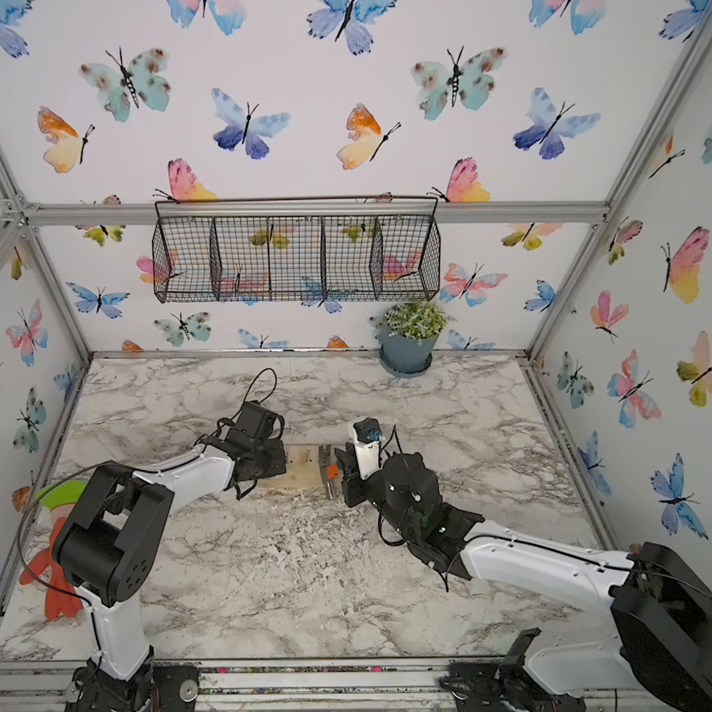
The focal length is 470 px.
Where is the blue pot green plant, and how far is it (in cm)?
(417, 324), 107.2 cm
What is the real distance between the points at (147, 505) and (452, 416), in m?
0.812
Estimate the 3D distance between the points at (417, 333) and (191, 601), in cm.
73.7
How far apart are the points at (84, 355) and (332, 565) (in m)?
0.831
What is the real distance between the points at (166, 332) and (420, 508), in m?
0.841
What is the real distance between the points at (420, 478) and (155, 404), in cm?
71.7
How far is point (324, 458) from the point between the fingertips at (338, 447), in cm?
13.2
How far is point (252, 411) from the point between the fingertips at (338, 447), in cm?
16.9
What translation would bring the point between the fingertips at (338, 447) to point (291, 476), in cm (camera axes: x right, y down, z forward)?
-8.1, 7.3, 13.5
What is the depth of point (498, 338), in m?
1.244
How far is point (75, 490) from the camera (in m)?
1.003
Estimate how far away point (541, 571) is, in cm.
52.0
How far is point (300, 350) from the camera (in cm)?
128.6
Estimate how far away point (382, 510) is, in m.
0.697
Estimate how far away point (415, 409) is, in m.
1.129
